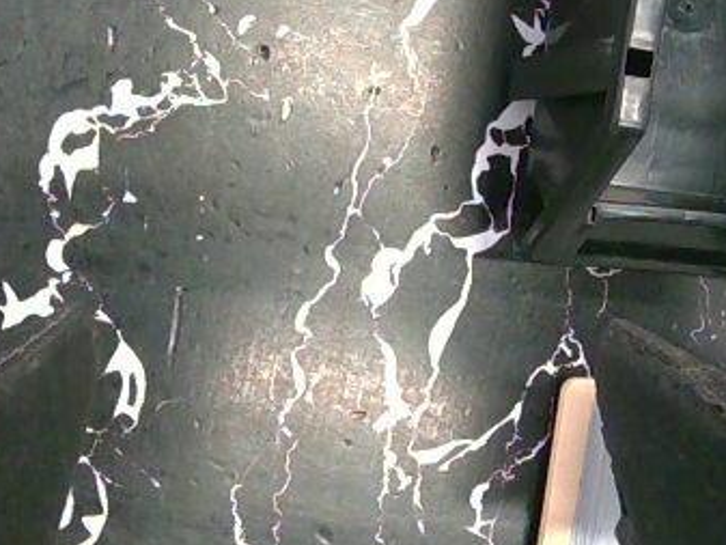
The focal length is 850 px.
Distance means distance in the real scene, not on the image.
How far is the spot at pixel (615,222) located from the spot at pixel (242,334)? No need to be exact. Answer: 12 centimeters
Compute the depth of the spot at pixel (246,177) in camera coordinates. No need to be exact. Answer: 27 centimeters
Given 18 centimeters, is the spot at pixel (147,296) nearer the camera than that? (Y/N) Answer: N
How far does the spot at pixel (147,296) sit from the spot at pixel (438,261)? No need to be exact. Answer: 10 centimeters
